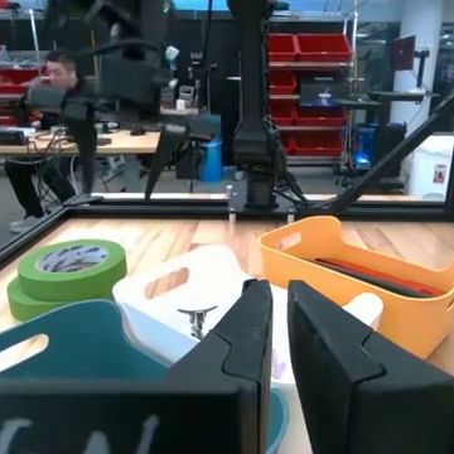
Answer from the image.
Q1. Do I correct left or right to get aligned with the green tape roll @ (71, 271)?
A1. left

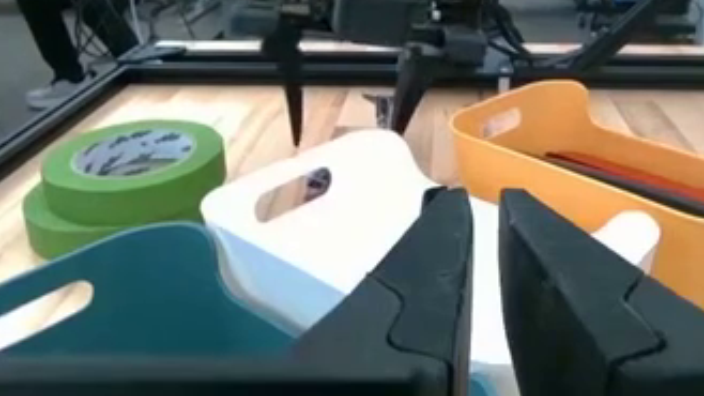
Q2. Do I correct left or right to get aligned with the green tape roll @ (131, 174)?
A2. left

